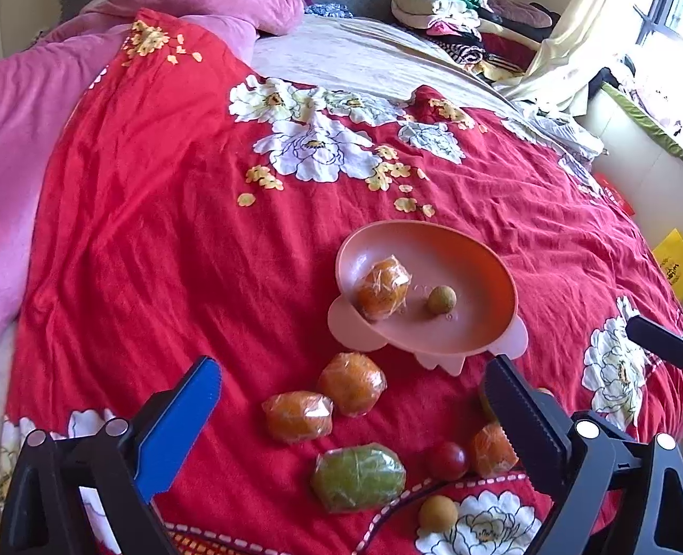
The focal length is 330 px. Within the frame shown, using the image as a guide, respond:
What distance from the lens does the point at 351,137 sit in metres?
0.40

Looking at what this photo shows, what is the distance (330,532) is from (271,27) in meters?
1.10

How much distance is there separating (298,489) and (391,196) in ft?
0.93

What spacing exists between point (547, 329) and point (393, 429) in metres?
0.17

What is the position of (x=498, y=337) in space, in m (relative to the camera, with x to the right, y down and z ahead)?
(0.122, 0.047, 0.232)

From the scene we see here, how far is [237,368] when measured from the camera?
20.8 centimetres

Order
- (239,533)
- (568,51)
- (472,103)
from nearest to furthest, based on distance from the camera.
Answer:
(239,533) → (472,103) → (568,51)

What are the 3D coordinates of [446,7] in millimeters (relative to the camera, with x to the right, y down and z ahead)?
(526, -1376, 1192)

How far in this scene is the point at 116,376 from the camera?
176 mm

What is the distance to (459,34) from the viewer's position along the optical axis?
1237mm

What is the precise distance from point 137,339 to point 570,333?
36.9 centimetres

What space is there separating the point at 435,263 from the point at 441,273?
0.42 inches

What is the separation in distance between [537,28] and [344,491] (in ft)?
7.19

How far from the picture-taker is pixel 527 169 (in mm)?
469

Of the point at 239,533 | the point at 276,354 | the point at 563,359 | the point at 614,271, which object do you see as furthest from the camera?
the point at 614,271

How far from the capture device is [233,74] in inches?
15.65

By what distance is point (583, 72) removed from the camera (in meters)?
1.12

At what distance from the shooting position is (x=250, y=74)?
447 millimetres

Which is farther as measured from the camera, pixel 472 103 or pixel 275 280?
pixel 472 103

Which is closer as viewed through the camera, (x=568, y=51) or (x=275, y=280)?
(x=275, y=280)

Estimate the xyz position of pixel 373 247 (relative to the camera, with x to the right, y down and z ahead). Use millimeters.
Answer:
(27, -26, 282)

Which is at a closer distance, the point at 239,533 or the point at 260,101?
the point at 239,533

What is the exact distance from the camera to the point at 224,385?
19.4 cm
